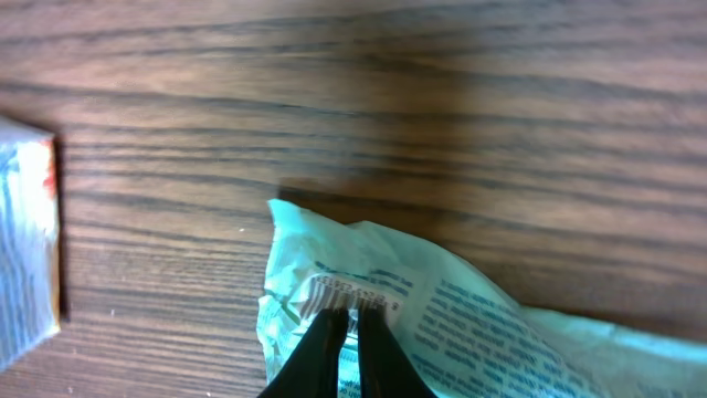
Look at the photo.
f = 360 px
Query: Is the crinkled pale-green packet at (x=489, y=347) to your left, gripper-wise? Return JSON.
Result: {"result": false}
